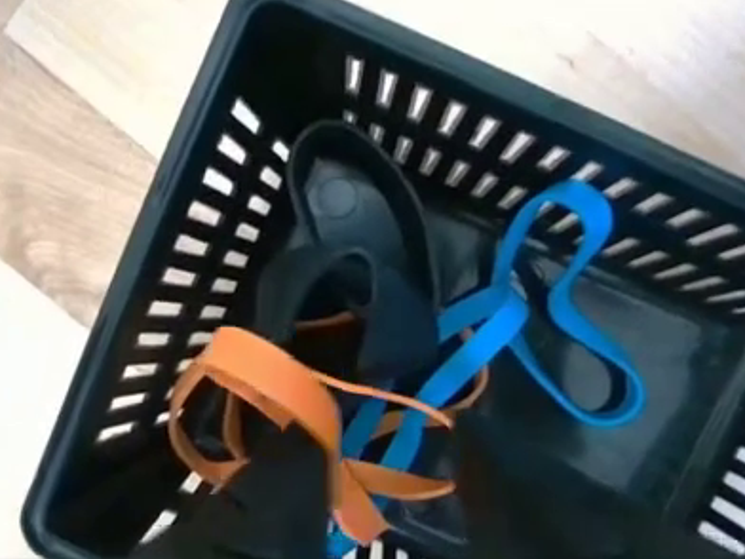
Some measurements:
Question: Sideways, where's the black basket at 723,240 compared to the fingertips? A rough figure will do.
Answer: Lining my fingers up with the black basket at 723,240 takes a sideways move of 6 centimeters to the right.

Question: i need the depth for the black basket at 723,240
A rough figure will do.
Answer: The black basket at 723,240 appears at a camera distance of 12 centimeters.

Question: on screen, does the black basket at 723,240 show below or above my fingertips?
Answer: The black basket at 723,240 appears above the fingertips in the shot.

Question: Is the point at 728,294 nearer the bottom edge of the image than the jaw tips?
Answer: No.

